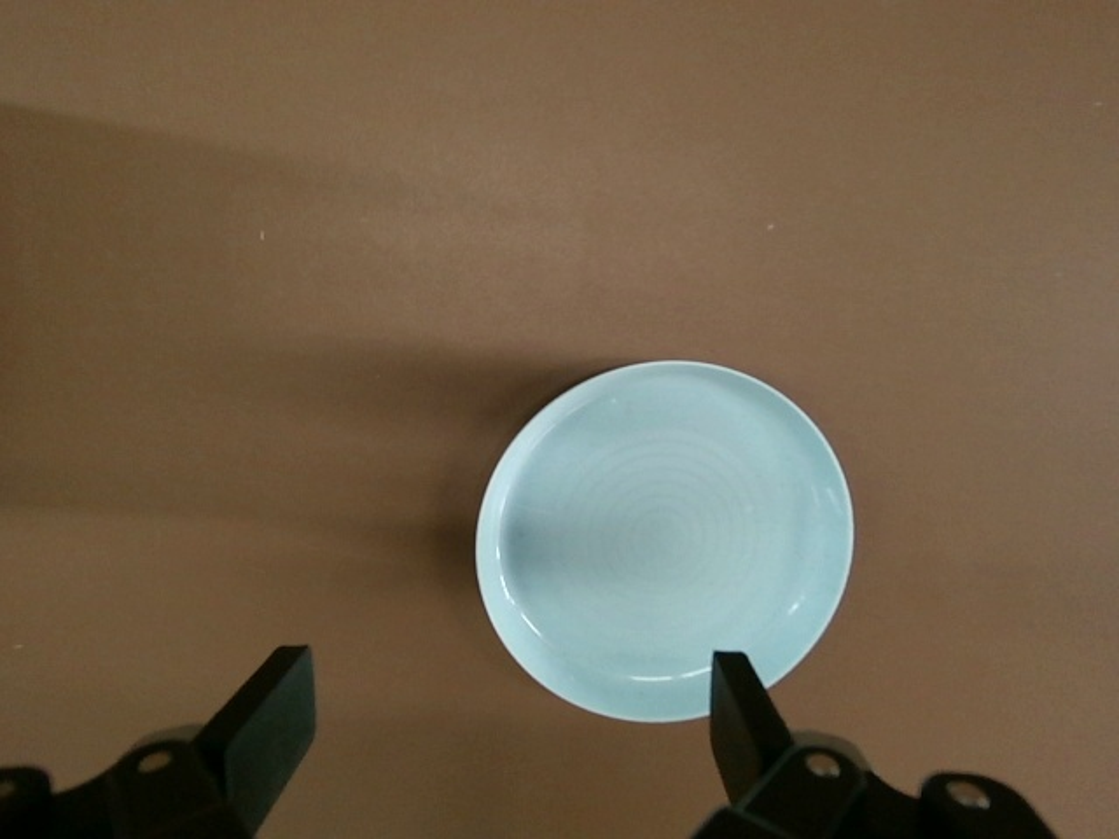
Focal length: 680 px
- depth reading for the plate: 0.340 m
- the plate est. width: 0.183 m
